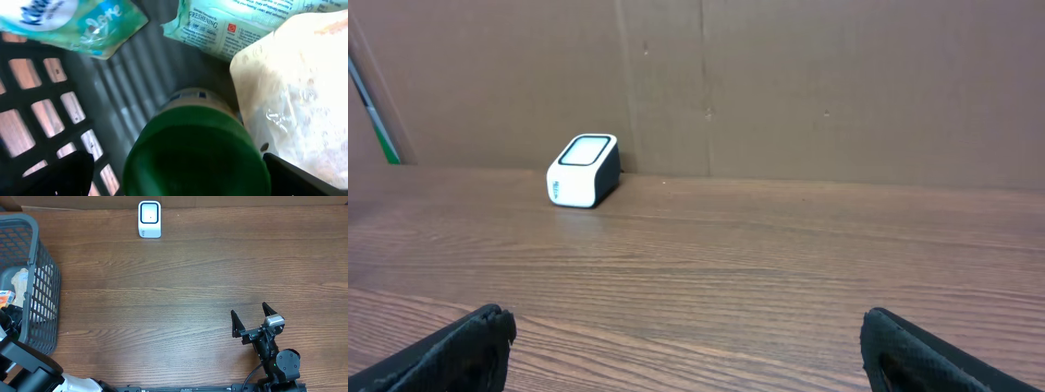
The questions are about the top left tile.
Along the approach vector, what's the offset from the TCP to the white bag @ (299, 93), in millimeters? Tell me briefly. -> Approx. 21 millimeters.
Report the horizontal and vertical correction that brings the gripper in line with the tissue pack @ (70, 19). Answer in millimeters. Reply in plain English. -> 57 millimeters to the left and 69 millimeters up in the gripper's own frame.
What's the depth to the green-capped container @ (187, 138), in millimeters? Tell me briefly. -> Somewhere near 71 millimeters.
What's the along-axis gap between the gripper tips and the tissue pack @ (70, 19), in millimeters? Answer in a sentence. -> That'd be 37 millimeters.
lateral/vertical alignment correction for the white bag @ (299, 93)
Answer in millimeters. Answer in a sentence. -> Move 72 millimeters to the right and 31 millimeters up.
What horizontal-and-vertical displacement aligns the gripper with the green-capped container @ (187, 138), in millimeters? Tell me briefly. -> Roughly 6 millimeters to the right and 27 millimeters up.
